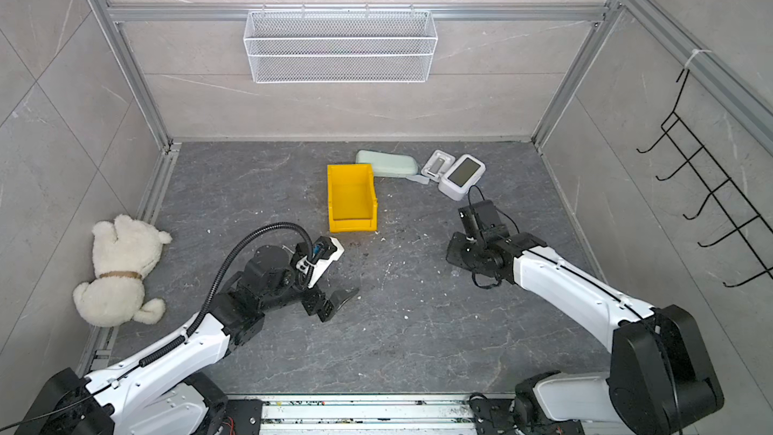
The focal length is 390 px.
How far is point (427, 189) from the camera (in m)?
1.118
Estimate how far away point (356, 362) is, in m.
0.823
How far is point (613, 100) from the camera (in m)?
0.978
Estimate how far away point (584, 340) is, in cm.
85.5
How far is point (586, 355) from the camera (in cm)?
83.4
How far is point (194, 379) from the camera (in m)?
0.666
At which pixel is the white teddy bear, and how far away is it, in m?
(125, 248), 0.886 m
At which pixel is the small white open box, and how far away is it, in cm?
(435, 168), 114.4 cm
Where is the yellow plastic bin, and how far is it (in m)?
(351, 194), 1.137 m
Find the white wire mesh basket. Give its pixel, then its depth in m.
(279, 54), 1.023 m
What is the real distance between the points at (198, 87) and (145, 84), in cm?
14.3
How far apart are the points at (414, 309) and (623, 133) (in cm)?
65.7
